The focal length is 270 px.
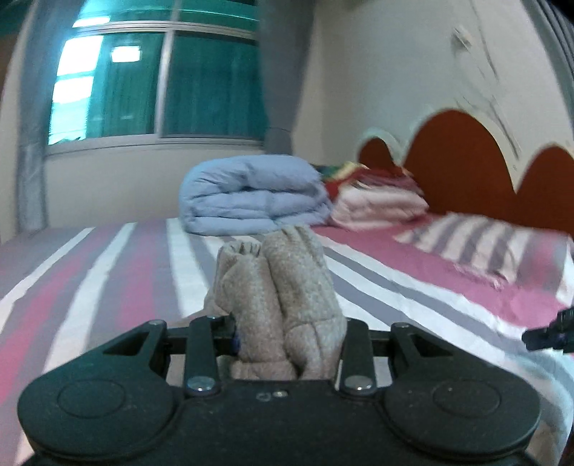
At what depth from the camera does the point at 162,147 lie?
1.50m

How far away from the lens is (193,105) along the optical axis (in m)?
1.56

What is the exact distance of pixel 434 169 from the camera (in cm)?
109.6

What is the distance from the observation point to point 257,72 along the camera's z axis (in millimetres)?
1698

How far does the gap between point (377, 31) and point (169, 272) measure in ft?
5.96

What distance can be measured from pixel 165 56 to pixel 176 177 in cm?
88.3

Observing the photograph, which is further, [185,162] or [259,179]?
[185,162]

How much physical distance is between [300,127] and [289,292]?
1.99 meters

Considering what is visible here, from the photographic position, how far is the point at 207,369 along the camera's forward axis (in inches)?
2.59

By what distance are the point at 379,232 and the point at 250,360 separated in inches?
37.44

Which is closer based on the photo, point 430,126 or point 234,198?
point 234,198

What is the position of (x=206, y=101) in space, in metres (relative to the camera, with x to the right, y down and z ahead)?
(-0.513, -0.982, 1.599)

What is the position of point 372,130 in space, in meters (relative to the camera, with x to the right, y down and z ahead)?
(0.548, -0.685, 1.439)

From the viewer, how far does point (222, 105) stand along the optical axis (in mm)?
1657

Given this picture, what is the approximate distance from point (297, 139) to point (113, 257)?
1620 millimetres

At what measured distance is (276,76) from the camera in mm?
1585

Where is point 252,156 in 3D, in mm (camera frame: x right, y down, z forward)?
(-99, -302, 888)

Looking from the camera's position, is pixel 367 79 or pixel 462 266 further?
pixel 367 79

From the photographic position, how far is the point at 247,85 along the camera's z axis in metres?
1.70

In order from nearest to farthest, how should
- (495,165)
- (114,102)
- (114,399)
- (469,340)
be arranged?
1. (114,399)
2. (469,340)
3. (495,165)
4. (114,102)

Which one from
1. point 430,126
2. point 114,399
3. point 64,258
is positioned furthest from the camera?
point 430,126

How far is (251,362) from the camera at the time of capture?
0.305ft

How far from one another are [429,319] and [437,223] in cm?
59.4
